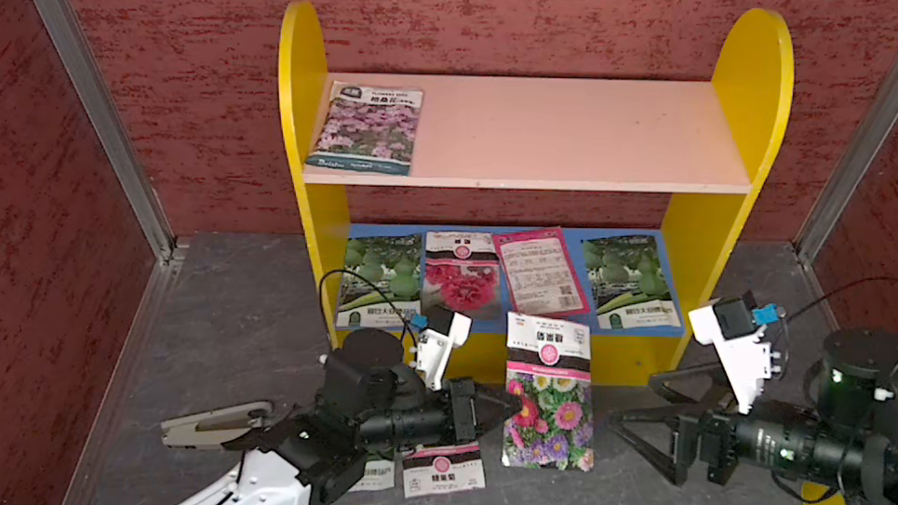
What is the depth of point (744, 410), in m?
0.544
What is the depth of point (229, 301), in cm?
114.0
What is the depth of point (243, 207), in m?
1.213
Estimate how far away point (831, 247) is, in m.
1.217
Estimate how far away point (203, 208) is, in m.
1.220
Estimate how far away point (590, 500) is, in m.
0.929
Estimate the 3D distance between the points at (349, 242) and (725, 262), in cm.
53.7
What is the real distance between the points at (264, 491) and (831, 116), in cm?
102.0
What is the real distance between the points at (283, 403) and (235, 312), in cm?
20.8
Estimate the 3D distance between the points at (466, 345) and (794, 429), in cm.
32.6
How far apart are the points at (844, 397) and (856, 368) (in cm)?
2.7
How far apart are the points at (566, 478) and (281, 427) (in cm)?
48.3
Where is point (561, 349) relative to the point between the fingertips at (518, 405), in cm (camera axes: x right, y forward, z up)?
5.3, 3.8, 6.0
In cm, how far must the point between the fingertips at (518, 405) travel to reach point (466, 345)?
9.2
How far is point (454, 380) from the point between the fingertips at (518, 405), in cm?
10.8
